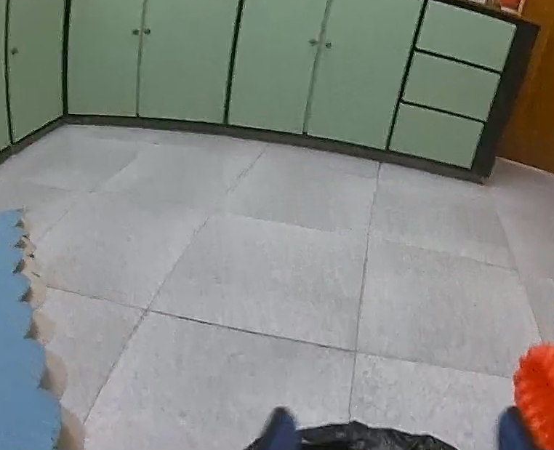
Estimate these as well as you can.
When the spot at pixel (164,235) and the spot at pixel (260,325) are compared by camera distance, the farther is the spot at pixel (164,235).
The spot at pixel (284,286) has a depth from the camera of 1.1m.
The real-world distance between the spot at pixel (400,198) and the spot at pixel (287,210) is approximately 0.5m.
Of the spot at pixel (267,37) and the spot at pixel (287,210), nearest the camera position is the spot at pixel (287,210).
